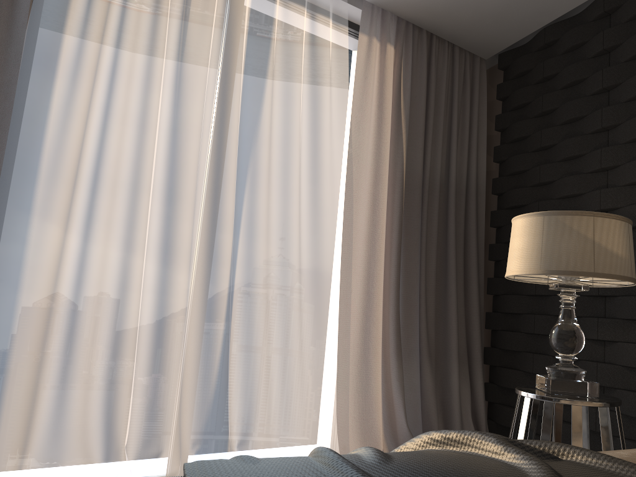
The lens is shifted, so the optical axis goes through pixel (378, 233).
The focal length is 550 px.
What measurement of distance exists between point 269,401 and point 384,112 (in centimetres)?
159

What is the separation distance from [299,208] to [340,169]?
0.34m

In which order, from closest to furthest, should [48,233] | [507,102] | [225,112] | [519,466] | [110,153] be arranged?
[519,466], [48,233], [110,153], [225,112], [507,102]

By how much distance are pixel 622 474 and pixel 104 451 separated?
1.98 metres

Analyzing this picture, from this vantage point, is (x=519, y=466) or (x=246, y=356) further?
(x=246, y=356)

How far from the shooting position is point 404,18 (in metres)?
3.10

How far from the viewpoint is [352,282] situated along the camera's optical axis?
9.14ft

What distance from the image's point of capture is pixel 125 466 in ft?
6.79

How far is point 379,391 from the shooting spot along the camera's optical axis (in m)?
2.71

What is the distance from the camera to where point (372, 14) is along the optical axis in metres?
3.00

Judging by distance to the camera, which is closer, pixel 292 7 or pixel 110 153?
pixel 110 153

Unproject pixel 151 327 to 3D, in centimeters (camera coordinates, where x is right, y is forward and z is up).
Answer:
(-93, 225, -39)

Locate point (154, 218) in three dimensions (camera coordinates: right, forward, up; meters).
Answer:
(-0.94, 2.30, 0.06)

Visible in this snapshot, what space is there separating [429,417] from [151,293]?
1510 mm

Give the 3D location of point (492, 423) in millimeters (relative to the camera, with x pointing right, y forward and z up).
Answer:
(632, 3015, -1053)

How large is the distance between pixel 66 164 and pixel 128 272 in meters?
0.46

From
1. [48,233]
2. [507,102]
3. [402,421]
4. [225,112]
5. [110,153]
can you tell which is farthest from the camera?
[507,102]

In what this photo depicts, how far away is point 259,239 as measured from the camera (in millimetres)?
2500

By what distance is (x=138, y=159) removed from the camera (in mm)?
2206

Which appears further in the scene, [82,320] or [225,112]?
[225,112]

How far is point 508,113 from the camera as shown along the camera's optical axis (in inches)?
129

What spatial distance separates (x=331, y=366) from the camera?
8.90ft

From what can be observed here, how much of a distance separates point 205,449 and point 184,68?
5.33 feet
